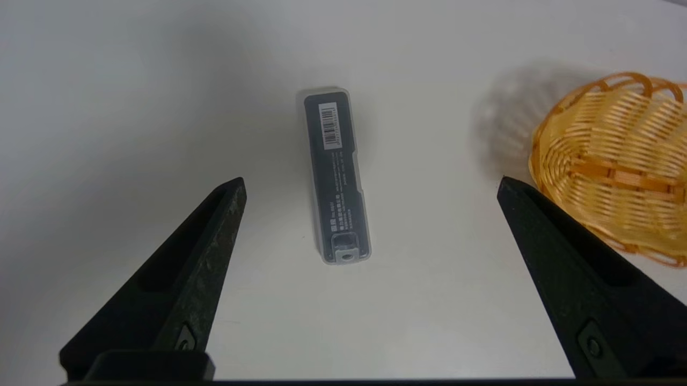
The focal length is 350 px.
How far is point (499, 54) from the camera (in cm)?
27.9
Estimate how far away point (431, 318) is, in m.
0.262
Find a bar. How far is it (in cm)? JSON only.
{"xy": [338, 177], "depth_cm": 25.2}
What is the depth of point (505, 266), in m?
0.266
